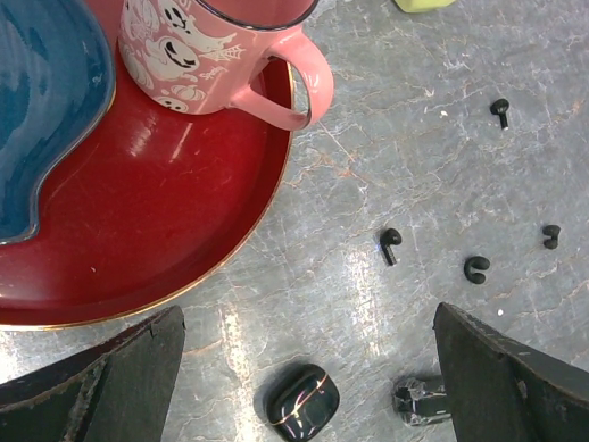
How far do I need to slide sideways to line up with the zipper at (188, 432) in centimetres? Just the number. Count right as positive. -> no zipper in view
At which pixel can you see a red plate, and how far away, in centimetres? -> (172, 209), 29.3 cm
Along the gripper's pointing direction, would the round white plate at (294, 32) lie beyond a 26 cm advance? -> not in this picture
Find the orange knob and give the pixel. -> orange knob not visible
